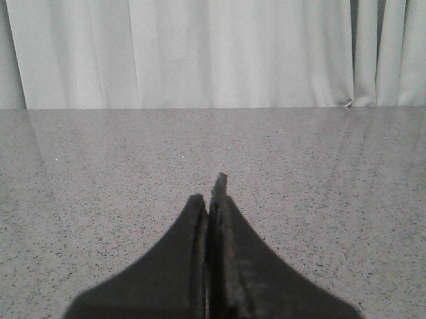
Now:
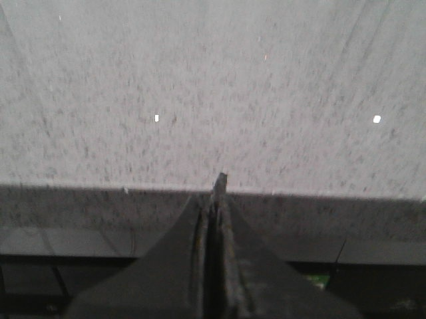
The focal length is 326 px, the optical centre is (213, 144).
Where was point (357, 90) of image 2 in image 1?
[332, 255]
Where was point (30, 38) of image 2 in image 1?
[71, 203]
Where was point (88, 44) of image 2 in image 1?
[118, 208]
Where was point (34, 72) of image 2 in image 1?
[77, 246]
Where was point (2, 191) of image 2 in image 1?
out of view
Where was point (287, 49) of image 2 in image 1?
[277, 206]
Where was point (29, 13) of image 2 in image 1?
[68, 172]
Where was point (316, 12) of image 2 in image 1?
[301, 158]
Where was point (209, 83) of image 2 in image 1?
hidden
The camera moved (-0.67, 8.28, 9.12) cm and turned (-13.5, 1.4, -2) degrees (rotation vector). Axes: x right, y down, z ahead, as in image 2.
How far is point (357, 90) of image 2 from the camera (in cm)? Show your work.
Same point in image 1: (332, 255)
Lens distortion: small
Corrected for the turn = (332, 255) rotated by (13.5, -1.4, 2) degrees = (315, 177)
Parallax in y = 177 - 90 = 87 px
Pixels from centre = 177 - 144 = 33 px
Depth = (focal length * move down - pixels from centre * move ahead) / parallax = (326 * 8.28 - 33 * 9.12) / 87 = (2699.28 - 300.96) / 87 = 2398.32 / 87 = 27.6 cm
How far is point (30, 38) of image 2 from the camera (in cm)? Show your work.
Same point in image 1: (71, 203)
Lens distortion: small
Corrected for the turn = (71, 203) rotated by (13.5, -1.4, 2) degrees = (63, 121)
Parallax in y = 121 - 38 = 83 px
Pixels from centre = 121 - 144 = -23 px
Depth = (focal length * move down - pixels from centre * move ahead) / parallax = (326 * 8.28 - (-23) * 9.12) / 83 = (2699.28 - (-209.76)) / 83 = 2909.04 / 83 = 35.0 cm
